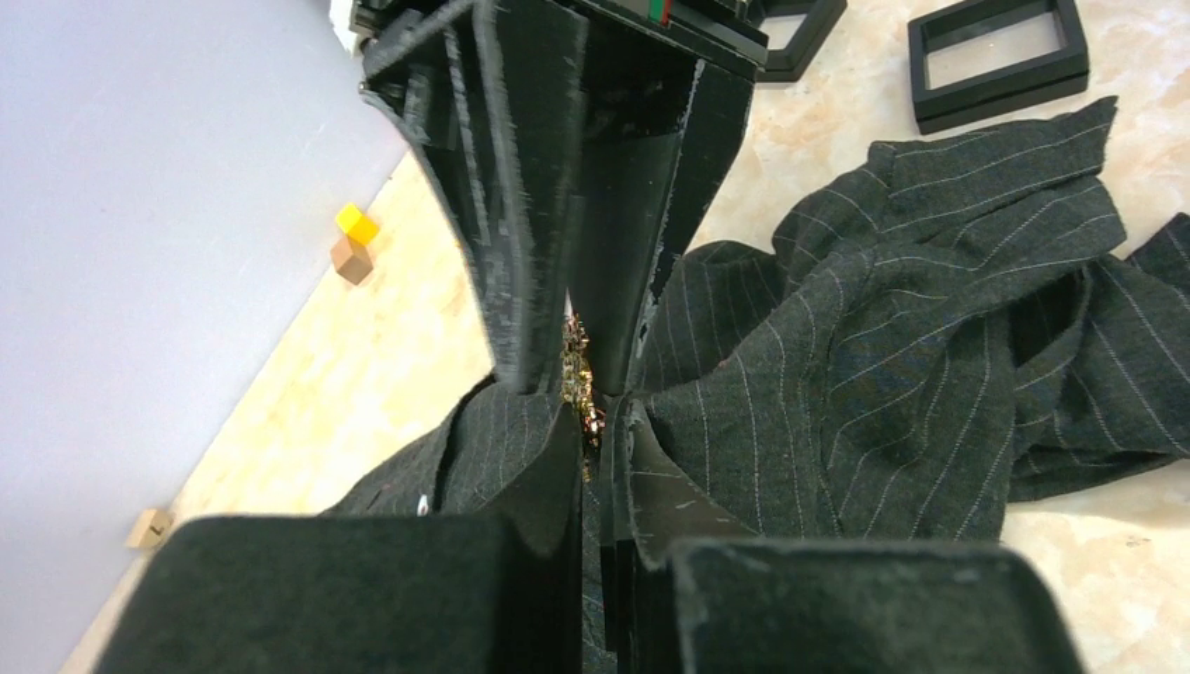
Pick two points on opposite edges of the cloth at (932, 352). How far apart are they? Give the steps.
Actual span ≈ 12.6 cm
Edge pixels: (853, 171), (1003, 513)
Apparent span = sqrt((1003 - 853)^2 + (513 - 171)^2) = 373 px
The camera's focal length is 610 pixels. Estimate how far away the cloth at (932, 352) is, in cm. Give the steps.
Distance = focal length * actual span / apparent span = 610 * 12.6 / 373 = 20.6 cm
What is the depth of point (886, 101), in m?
0.34
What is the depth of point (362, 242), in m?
0.62
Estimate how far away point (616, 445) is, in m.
0.11
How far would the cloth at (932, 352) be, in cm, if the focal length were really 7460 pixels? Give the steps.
Distance = focal length * actual span / apparent span = 7460 * 12.6 / 373 = 252.0 cm
